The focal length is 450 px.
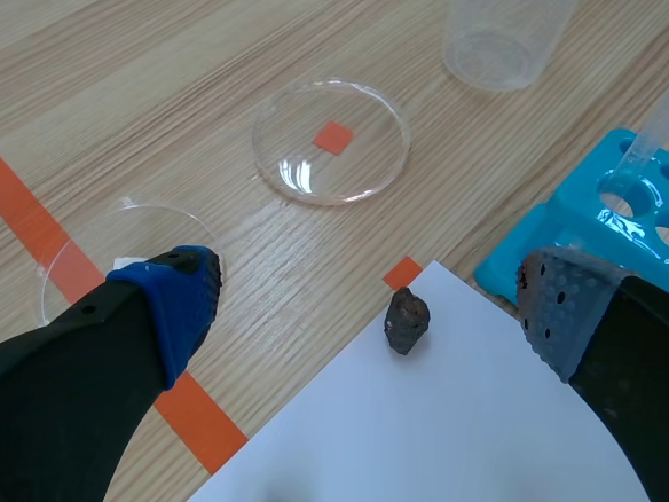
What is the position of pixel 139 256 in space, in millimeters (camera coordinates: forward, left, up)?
(230, 100, -3)

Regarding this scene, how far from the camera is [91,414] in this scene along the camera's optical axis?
0.245ft

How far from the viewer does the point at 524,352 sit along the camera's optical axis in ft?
0.67

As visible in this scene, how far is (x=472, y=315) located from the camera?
0.694ft

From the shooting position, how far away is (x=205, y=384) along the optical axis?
197 mm

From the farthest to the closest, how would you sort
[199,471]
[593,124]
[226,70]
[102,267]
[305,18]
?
1. [305,18]
2. [226,70]
3. [593,124]
4. [102,267]
5. [199,471]

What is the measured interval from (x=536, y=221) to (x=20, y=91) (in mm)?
325

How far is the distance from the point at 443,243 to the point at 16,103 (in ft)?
0.92

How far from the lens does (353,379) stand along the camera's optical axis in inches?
7.75

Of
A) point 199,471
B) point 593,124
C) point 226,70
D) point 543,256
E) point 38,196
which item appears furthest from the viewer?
point 226,70

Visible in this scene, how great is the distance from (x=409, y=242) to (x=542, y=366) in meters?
0.09

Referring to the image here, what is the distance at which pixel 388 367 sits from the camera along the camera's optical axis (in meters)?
0.20

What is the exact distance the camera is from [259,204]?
24.6cm

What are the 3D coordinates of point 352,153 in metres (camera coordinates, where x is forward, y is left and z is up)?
(0.263, -0.010, 0.057)

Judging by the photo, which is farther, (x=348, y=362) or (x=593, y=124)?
(x=593, y=124)

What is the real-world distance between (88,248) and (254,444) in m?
0.13

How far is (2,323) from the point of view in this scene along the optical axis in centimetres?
21.1

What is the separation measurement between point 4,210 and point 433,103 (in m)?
0.26

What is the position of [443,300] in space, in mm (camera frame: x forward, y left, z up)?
(216, -52, -24)

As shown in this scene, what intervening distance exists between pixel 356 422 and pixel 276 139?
167 millimetres

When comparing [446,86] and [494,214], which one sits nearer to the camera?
[494,214]

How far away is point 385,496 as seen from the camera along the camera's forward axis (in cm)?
17.3

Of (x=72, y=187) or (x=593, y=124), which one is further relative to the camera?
(x=593, y=124)
